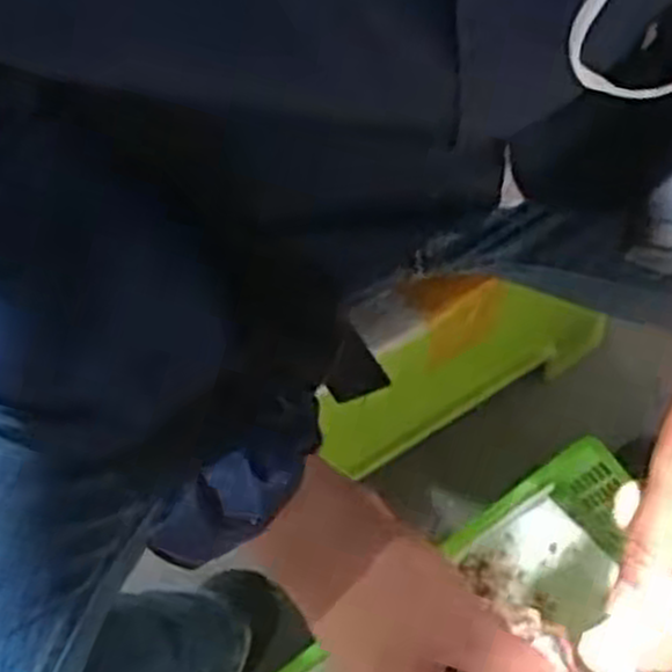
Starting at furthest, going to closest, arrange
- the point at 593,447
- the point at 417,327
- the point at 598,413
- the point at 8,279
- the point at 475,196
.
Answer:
the point at 598,413 → the point at 593,447 → the point at 417,327 → the point at 475,196 → the point at 8,279

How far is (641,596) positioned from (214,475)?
17.7 cm

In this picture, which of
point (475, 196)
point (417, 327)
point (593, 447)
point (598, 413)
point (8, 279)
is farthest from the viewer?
point (598, 413)

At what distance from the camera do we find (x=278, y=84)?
9.56 inches

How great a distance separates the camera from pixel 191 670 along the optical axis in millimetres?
569

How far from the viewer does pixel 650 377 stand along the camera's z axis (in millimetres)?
839

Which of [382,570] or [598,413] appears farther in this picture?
[598,413]

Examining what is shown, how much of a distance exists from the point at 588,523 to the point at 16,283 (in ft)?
1.954

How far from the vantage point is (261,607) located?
72.7 cm

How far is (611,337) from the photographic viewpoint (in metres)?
0.844

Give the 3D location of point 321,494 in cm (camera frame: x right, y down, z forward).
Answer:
(-0.5, 6.0, 34.9)

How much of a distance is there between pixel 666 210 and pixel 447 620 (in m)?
0.183

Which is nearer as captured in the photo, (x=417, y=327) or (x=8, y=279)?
(x=8, y=279)

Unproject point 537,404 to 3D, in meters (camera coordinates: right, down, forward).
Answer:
(0.182, 0.063, 0.836)

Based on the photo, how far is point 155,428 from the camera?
34.4cm

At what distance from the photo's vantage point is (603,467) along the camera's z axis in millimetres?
705

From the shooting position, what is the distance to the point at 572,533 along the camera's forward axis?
0.780 metres

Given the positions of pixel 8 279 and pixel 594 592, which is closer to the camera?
pixel 8 279

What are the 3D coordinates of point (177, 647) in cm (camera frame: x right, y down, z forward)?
(-9.6, 18.9, 55.3)

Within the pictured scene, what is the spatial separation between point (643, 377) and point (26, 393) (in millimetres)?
631

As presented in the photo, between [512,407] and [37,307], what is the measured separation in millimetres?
576

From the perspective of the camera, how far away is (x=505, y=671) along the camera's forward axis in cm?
35.0

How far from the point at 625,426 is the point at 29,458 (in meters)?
0.614
